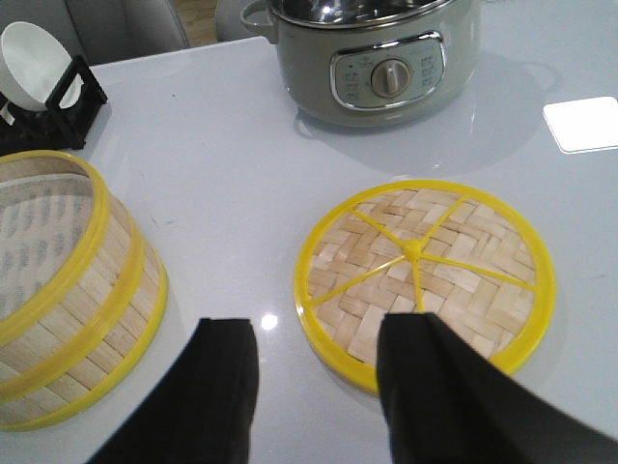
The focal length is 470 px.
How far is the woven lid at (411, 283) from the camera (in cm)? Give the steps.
True size ~ 21.6 cm
Edges: (296, 300), (550, 263)
Size in the image = sqrt((550 - 296)**2 + (300 - 263)**2) = 257 px
Distance from the camera = focal length * true size / size in the image = 470 * 21.6 / 257 = 39.5 cm
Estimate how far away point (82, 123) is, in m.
0.686
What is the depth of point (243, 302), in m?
0.454
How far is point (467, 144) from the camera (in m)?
0.535
